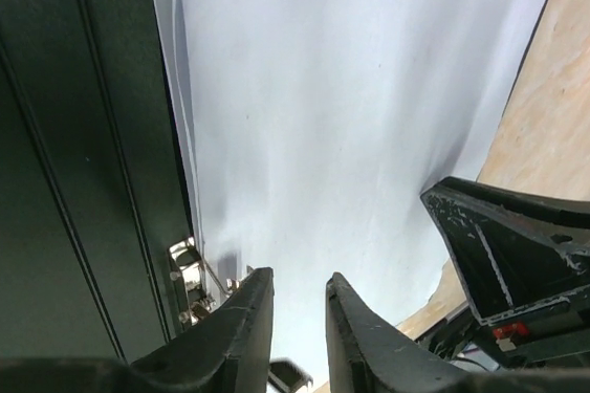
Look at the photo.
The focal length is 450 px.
### How far in the gripper's pointing direction does the paper at column 336, row 110 lie beyond the fingertips? Measure in inches. Roughly is fine.
Around 3 in forward.

### which way to nudge the arm for the black cover at column 1, row 203, left or right
My answer: left.

### Compared with the jaws, is the paper at column 336, row 110 on the left or the right?
My answer: right.

### Which way to the clip at column 195, row 278 from the tool tip, left or right?
Left for the clip at column 195, row 278.

